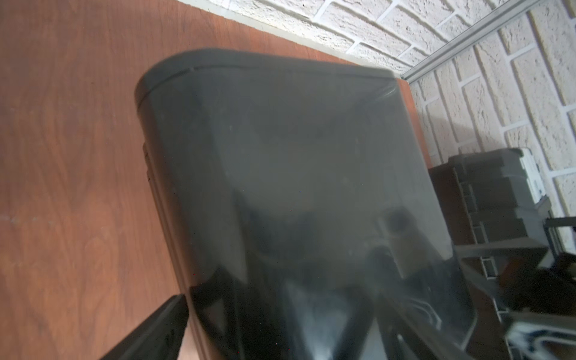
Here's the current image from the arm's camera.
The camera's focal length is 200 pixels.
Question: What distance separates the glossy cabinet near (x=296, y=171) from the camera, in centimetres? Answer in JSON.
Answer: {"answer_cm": 10.3}

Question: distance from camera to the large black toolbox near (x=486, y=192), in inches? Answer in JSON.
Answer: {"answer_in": 15.9}

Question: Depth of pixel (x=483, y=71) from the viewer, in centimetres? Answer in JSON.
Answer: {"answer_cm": 52.4}

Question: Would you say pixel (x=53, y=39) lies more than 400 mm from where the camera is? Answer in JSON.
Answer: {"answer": false}

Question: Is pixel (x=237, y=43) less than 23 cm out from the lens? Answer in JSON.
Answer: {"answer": false}

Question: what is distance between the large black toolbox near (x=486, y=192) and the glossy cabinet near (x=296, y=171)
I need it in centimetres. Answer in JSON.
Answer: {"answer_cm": 50.1}

